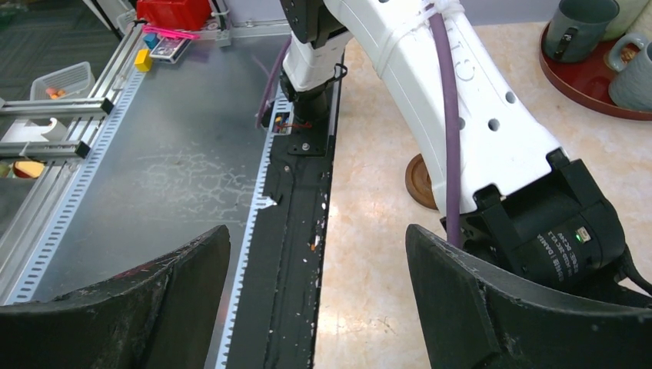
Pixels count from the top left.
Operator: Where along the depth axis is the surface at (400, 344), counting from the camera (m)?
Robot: about 0.432 m
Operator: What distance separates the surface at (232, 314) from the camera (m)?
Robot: about 0.476 m
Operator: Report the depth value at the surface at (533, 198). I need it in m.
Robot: about 0.178 m
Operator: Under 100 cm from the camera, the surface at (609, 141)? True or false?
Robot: true
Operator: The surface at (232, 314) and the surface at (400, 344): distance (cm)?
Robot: about 23.7 cm
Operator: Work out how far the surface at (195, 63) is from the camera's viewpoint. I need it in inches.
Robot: about 30.6 in
